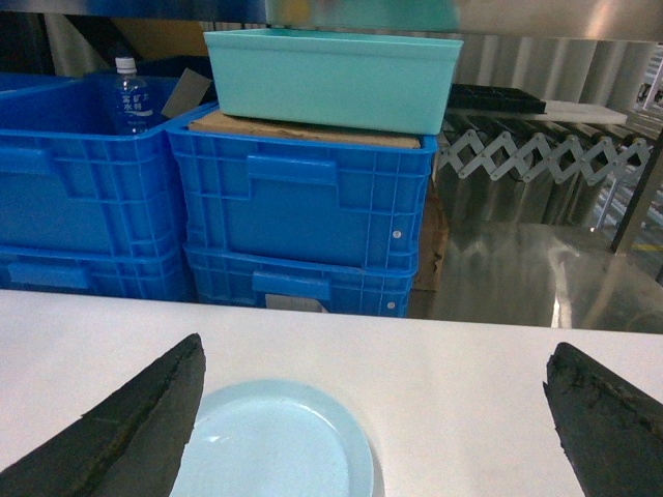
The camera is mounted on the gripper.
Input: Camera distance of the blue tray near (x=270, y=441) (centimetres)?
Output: It's roughly 36.5 cm from the lens.
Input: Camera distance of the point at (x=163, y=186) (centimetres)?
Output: It's roughly 51.4 cm from the lens.
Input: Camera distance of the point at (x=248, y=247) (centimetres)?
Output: It's roughly 54.7 cm from the lens.
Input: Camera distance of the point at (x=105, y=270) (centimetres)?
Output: It's roughly 54.3 cm from the lens.
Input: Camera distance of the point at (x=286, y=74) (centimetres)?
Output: It's roughly 51.2 cm from the lens.
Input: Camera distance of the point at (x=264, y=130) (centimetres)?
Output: It's roughly 50.0 cm from the lens.
